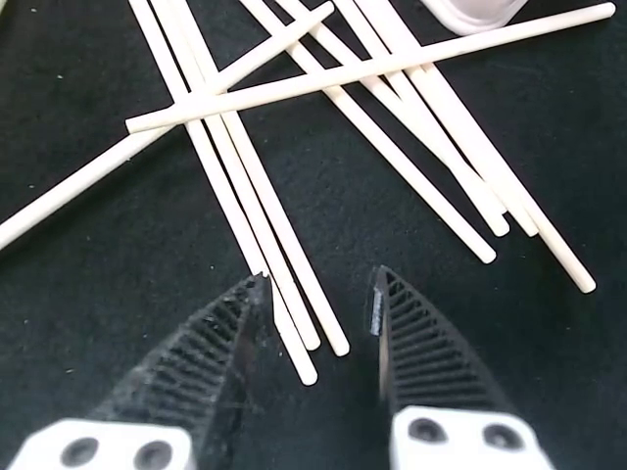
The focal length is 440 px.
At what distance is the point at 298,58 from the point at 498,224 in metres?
0.096

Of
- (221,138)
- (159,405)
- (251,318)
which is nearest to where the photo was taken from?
(159,405)

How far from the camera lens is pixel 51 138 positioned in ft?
0.515

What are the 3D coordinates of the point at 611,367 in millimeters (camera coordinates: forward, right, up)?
(177, 121, -55)

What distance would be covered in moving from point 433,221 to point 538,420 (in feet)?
0.288

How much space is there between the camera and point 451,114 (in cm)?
16.6

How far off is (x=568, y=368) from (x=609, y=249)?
5.0 cm

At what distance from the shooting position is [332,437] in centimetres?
16.5

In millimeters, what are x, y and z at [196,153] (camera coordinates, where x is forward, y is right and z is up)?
(161, -40, 27)

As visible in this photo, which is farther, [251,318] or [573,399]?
[573,399]

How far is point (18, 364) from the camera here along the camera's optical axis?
0.507ft

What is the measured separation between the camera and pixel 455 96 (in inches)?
6.60

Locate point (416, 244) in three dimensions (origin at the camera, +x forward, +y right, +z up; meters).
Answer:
(0.170, 0.042, -0.006)

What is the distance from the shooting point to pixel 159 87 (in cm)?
16.0

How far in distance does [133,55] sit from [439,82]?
0.112 m

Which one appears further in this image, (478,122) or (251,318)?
(478,122)

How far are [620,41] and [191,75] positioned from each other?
0.561 ft

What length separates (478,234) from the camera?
0.169 m

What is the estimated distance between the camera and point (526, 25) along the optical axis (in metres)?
0.170

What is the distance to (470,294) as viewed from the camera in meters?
0.172

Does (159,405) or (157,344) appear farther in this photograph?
(157,344)

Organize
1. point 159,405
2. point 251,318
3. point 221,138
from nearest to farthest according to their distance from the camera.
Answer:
point 159,405, point 251,318, point 221,138

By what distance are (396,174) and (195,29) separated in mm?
90
